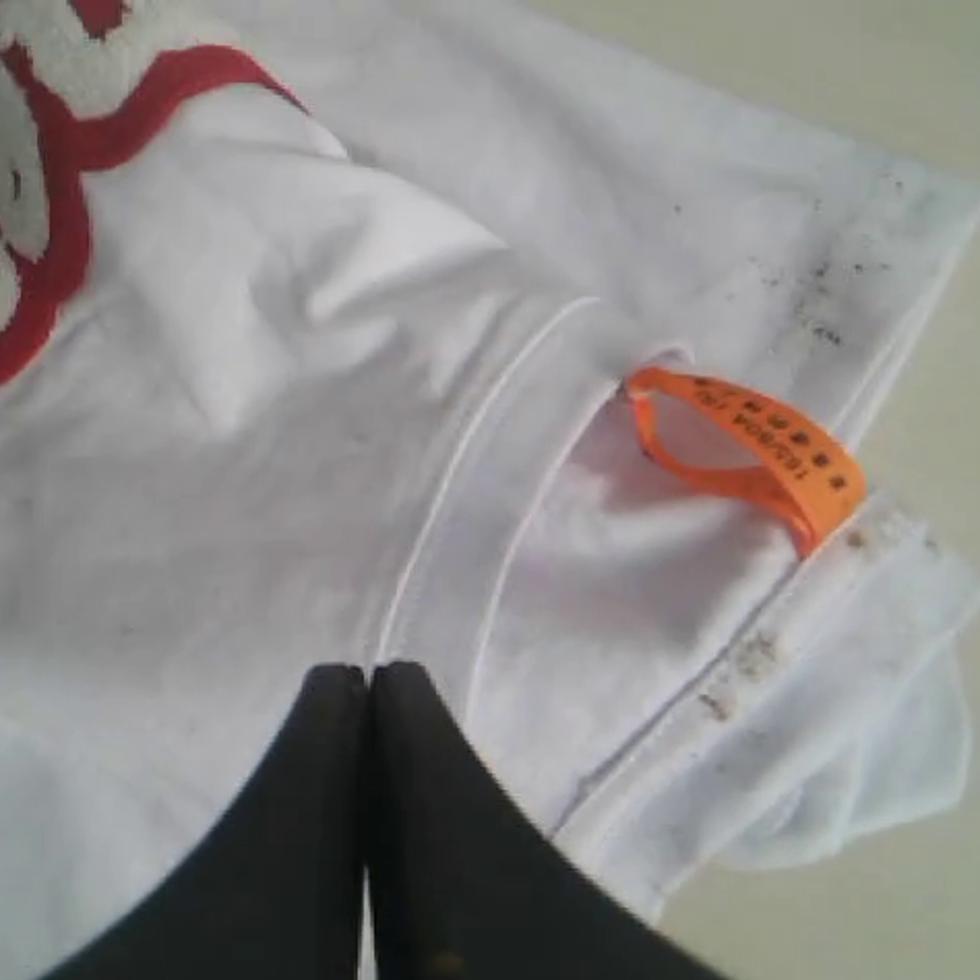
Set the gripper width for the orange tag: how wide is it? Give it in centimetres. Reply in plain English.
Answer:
I'd estimate 2.1 cm.
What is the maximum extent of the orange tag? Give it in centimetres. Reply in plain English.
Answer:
Maybe 4.8 cm.
